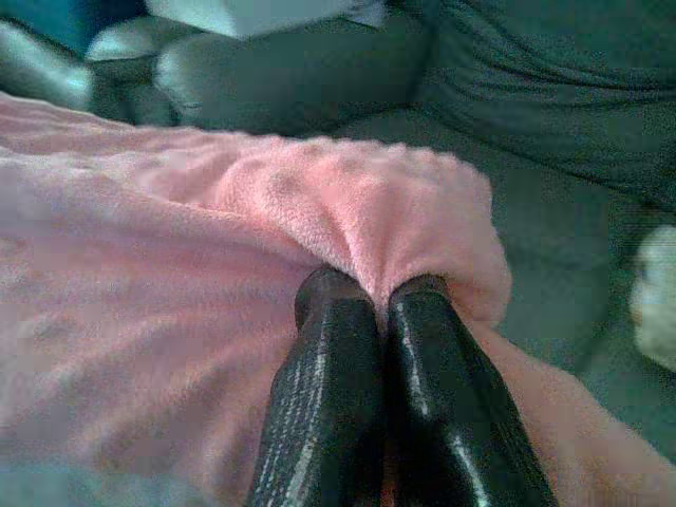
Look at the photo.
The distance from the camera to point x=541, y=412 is 0.082 m.
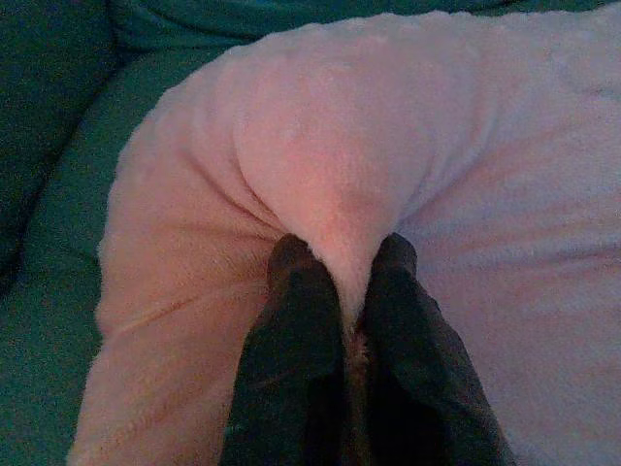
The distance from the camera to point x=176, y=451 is 0.068 m.
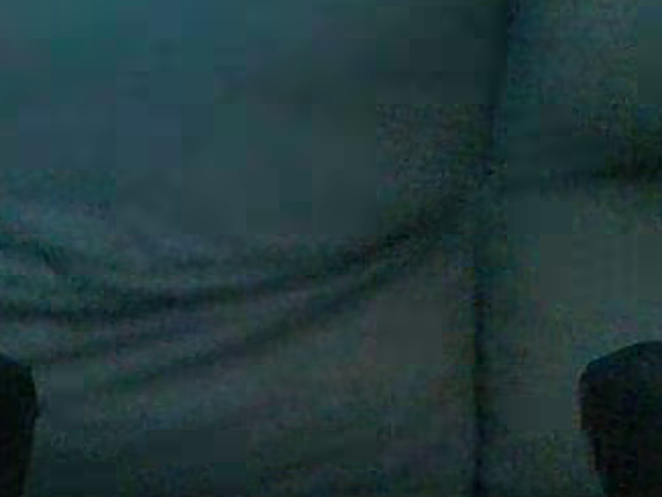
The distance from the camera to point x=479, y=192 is 0.590 m.
